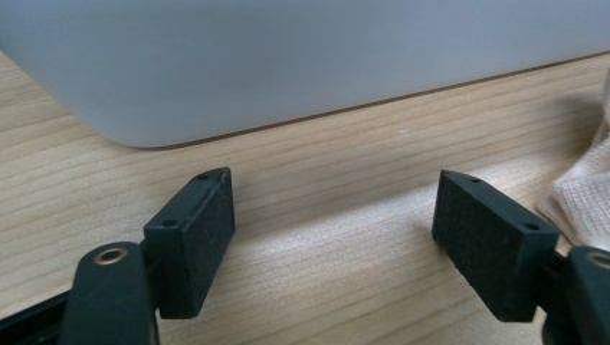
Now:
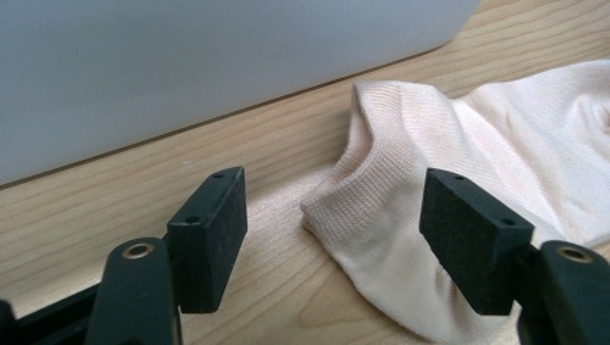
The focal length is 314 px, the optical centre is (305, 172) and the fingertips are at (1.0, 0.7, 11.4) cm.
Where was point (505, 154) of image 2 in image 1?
out of view
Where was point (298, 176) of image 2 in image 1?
[521, 159]
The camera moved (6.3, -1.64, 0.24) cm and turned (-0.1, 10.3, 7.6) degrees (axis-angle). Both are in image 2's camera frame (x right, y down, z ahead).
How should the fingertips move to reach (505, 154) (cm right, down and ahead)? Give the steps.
In image 1: out of view, so can't triangulate
Estimated depth ≈ 13.8 cm
Right of the camera = (x - centre x) · depth / focal length = (505 - 305) · 13.8 / 314 = 8.8 cm
Down from the camera = (y - centre y) · depth / focal length = (154 - 172) · 13.8 / 314 = -0.8 cm
Offset = (right, down, depth) - fingertips = (8.8, -0.8, 13.8) - (1.0, 0.7, 11.4) = (7.8, -1.5, 2.4) cm
Would closing now pinch that exact spot? no
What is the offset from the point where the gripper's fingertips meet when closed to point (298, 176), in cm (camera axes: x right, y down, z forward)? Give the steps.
In image 1: (521, 159)
Lens distortion: small
Corrected for the turn = (521, 159) rotated by (0.1, -10.3, -7.6) degrees = (443, 138)
Shift in x = 443 - 298 = 145 px
Pixels from centre = 443 - 305 = 138 px
Depth = (focal length · move right - pixels from centre · move ahead) / shift = (314 · 6.3 - 138 · 0.24) / 145 = (1978.2 - 33.12) / 145 = 1945.08 / 145 = 13.4 cm
Right of the camera = (x - centre x) · depth / focal length = (298 - 305) · 13.4 / 314 = -0.3 cm
Down from the camera = (y - centre y) · depth / focal length = (176 - 172) · 13.4 / 314 = 0.2 cm
Offset = (right, down, depth) - fingertips = (-0.3, 0.2, 13.4) - (1.0, 0.7, 11.4) = (-1.3, -0.5, 2.0) cm
Would closing now pinch that exact spot? no
